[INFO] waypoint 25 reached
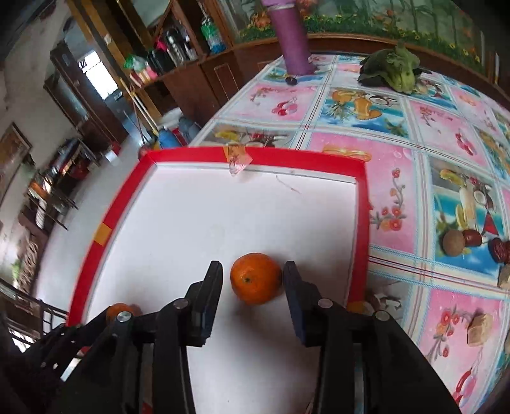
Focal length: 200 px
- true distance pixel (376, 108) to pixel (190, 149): 26.2 cm.
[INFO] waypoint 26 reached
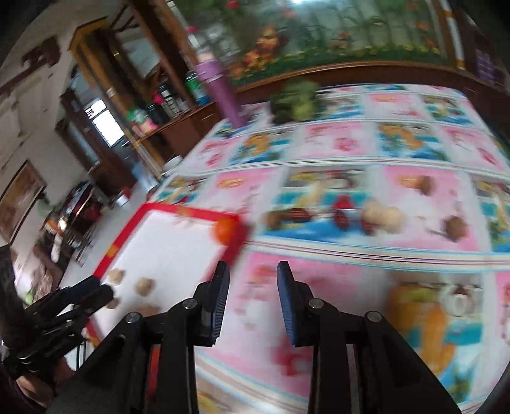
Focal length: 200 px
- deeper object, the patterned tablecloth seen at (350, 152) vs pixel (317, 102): Pixel (317, 102).
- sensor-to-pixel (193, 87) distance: 123.1 cm.
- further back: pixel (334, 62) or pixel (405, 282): Pixel (334, 62).
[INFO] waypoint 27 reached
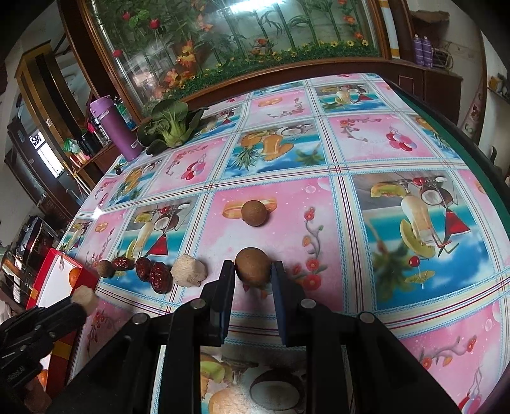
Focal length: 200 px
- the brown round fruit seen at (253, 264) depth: 11.6 cm.
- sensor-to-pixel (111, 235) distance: 24.9 cm.
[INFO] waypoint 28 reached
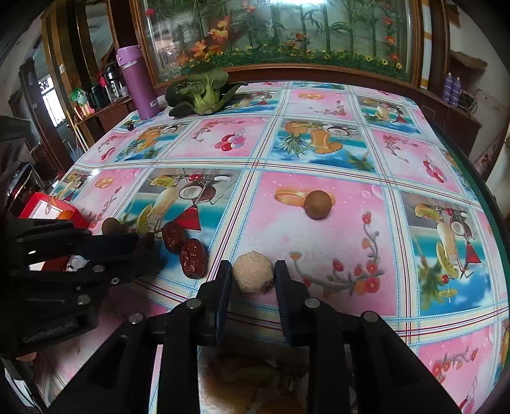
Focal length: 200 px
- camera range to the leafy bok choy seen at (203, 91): 30.1 cm.
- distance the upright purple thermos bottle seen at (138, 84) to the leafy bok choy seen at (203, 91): 22.3 cm.
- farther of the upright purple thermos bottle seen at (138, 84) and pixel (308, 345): The upright purple thermos bottle seen at (138, 84).
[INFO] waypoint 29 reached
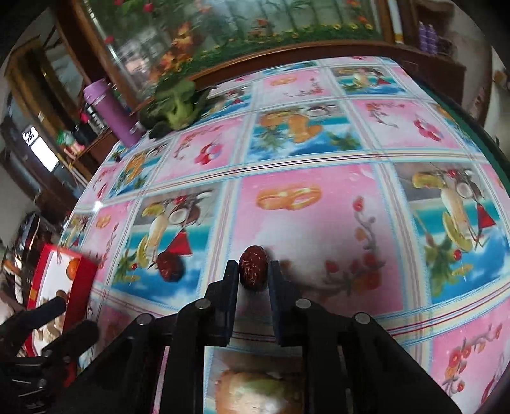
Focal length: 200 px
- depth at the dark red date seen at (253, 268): 11.6 cm.
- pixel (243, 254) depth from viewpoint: 12.7 cm.
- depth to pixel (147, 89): 104.3 cm.
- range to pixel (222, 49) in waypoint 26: 102.5 cm.
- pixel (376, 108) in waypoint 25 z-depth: 21.1 cm.
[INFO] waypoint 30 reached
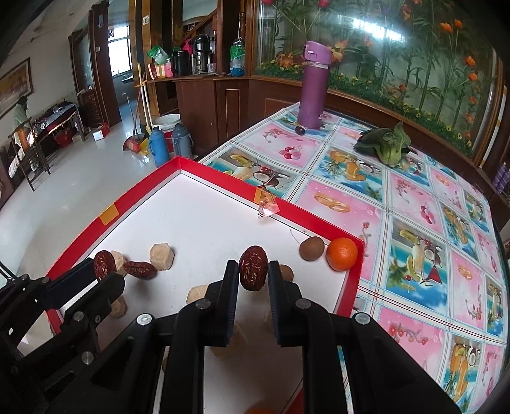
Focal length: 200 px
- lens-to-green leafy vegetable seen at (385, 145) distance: 31.9 cm.
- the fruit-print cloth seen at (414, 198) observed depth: 28.3 cm.
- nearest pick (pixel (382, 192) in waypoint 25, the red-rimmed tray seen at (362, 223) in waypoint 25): The red-rimmed tray seen at (362, 223) in waypoint 25.
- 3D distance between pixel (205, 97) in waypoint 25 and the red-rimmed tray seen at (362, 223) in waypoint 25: 147.1 cm.
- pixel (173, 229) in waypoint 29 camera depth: 18.4 cm.
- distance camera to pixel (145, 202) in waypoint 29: 23.0 cm.
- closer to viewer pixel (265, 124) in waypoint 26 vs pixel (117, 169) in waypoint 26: Pixel (265, 124) in waypoint 26.
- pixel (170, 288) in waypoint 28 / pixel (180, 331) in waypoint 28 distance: 7.6 cm.
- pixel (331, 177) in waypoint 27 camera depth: 18.0 cm.
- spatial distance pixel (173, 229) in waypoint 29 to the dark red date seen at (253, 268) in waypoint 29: 10.6 cm.
